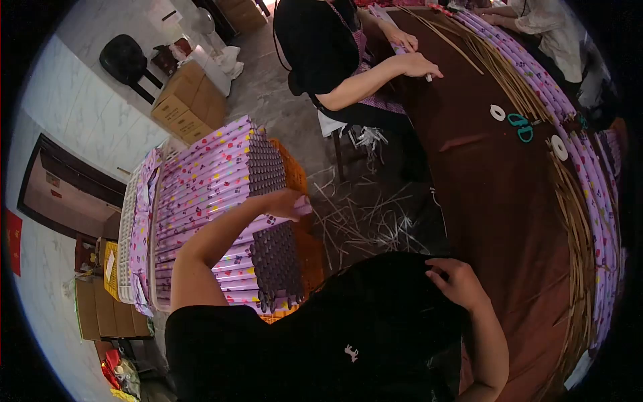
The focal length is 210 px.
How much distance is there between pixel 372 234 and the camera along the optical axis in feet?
3.655

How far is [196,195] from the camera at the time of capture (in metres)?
0.657

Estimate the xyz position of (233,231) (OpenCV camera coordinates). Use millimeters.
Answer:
(-162, 56, 356)

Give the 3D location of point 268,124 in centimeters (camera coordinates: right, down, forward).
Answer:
(-46.6, -68.5, 169.5)

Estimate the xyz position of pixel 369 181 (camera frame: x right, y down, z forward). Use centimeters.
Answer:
(29.4, -12.1, 121.9)

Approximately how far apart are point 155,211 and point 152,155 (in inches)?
9.56

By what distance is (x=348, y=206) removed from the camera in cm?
122.6

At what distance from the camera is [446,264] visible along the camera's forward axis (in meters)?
0.308

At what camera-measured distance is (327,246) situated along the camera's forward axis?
46.14 inches

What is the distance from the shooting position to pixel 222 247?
334 millimetres

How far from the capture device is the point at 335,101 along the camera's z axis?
502 mm

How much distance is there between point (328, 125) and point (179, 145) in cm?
67.6

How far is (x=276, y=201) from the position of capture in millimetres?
448

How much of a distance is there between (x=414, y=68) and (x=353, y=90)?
176mm

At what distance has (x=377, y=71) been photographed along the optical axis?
1.418ft
